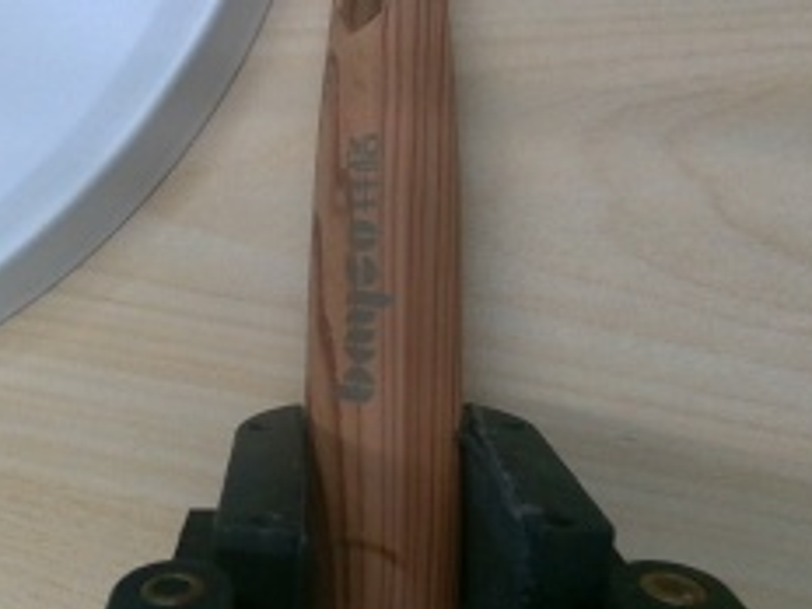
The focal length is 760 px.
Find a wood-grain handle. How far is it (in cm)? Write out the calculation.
Position in the image: (383, 253)
Opposite edges: (309, 330), (460, 330)
Size in the image = 460 - 309 = 151 px
Real size: about 1.7 cm
Distance = focal length * real size / size in the image = 760 * 1.7 / 151 = 8.6 cm
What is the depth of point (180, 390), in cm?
12.7
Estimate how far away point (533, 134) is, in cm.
11.9
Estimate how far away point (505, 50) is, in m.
0.12
